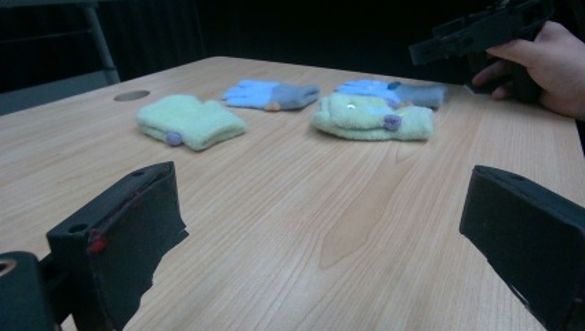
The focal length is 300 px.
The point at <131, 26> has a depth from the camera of 157.1 cm.
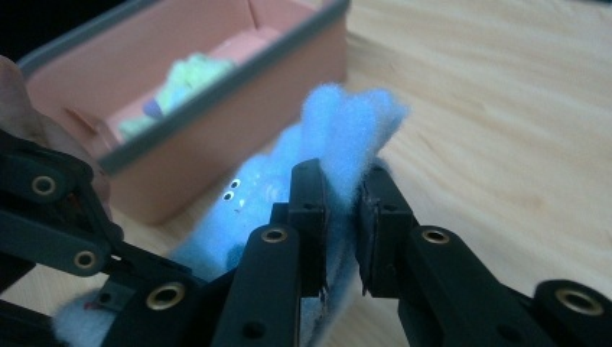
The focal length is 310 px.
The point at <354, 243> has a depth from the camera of 9.4 cm.
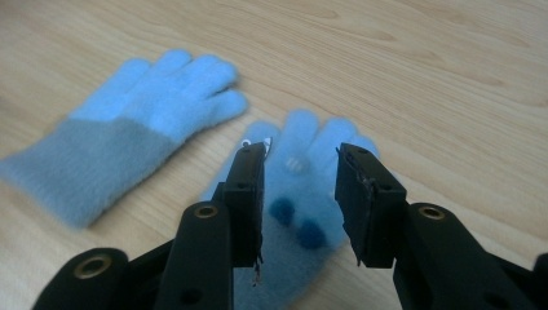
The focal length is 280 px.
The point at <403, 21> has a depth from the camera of 23.5 cm.
